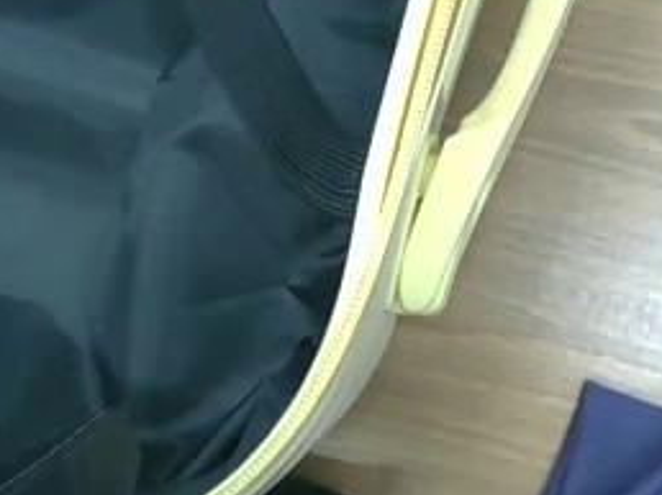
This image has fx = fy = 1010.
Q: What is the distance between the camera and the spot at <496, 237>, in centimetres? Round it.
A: 34 centimetres
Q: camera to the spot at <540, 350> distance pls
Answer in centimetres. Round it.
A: 33 centimetres
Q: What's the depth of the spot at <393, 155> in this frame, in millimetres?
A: 229 millimetres
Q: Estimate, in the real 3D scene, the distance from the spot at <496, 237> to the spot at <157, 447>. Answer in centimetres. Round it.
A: 13 centimetres
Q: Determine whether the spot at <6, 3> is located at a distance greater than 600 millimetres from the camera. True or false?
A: false
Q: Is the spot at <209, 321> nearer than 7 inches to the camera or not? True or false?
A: false
